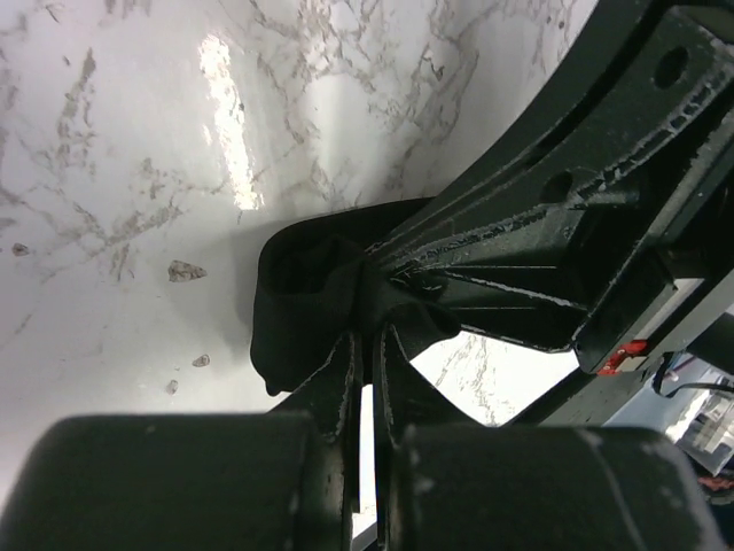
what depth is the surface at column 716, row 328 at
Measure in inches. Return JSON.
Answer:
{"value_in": 19.5}
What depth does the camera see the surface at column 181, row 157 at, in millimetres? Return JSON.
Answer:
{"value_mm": 114}
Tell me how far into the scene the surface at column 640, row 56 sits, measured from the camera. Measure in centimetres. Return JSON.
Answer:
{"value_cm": 9.7}
